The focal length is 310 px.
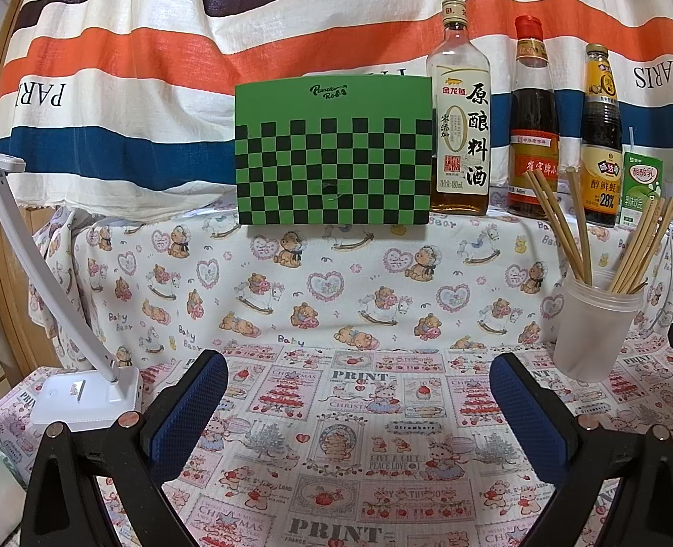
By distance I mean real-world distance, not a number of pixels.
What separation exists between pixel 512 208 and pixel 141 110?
0.448 metres

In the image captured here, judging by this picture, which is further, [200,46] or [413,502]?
[200,46]

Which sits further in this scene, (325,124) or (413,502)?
(325,124)

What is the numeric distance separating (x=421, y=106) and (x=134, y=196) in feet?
1.039

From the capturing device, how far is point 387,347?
33.3 cm

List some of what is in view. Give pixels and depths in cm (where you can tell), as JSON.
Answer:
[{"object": "green checkered box", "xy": [334, 153], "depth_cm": 24.6}, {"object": "white desk lamp", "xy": [87, 396]}]

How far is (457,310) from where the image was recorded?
309 mm

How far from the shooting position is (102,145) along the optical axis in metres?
0.268

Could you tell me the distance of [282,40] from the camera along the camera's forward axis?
268mm

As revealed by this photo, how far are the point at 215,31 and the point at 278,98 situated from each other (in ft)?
0.580

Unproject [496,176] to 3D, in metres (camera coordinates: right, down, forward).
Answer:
(0.189, -0.115, 0.323)

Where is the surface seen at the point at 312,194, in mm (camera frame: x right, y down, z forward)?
(-21, -67, 261)

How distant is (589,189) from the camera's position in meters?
0.277

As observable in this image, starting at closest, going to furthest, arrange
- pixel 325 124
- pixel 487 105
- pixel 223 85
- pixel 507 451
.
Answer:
1. pixel 507 451
2. pixel 325 124
3. pixel 487 105
4. pixel 223 85

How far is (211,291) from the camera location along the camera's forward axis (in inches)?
12.55

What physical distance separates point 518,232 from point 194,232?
1.107 ft

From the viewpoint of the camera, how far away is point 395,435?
21.3 cm

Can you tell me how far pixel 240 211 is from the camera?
272mm
